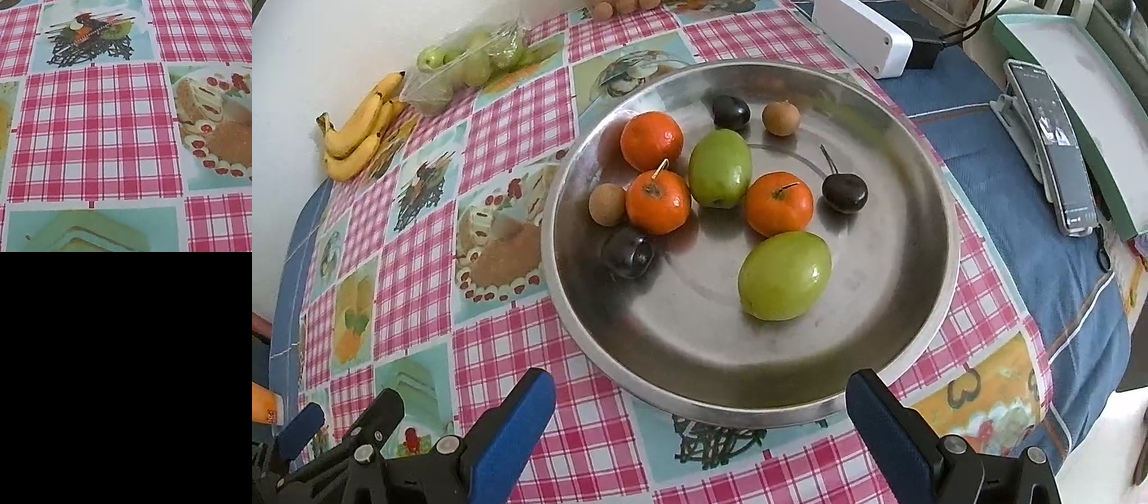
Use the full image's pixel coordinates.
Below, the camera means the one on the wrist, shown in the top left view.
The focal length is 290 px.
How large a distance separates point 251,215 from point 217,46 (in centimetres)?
16.3

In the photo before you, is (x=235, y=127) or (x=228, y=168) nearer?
(x=228, y=168)

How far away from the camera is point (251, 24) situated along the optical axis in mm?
286

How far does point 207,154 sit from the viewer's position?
0.200 metres

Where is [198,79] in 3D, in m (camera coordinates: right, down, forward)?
(0.062, -0.040, 0.239)

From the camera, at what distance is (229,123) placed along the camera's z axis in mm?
215

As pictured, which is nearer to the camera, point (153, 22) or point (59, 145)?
point (59, 145)

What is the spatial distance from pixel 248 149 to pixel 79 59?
0.538 feet

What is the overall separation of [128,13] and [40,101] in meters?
0.141

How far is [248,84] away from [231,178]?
0.094 m

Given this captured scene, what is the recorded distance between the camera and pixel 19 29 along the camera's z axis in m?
0.294

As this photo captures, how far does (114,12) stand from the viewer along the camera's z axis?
30.0 centimetres

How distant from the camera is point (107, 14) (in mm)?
297

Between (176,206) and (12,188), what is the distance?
0.115 metres

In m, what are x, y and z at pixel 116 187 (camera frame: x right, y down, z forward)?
(-0.006, 0.041, 0.188)

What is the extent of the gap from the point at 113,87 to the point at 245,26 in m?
0.171

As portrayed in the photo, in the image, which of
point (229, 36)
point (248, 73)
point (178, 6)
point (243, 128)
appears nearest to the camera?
point (243, 128)

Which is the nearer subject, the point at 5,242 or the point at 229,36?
the point at 5,242

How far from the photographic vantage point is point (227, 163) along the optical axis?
19.5cm

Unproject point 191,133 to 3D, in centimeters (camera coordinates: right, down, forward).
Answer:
(4.9, 0.4, 21.1)

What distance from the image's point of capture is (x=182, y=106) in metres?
0.224

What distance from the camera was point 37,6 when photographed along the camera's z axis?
1.038 feet

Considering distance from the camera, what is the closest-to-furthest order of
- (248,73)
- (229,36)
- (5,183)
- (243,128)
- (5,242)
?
(5,242) → (5,183) → (243,128) → (248,73) → (229,36)
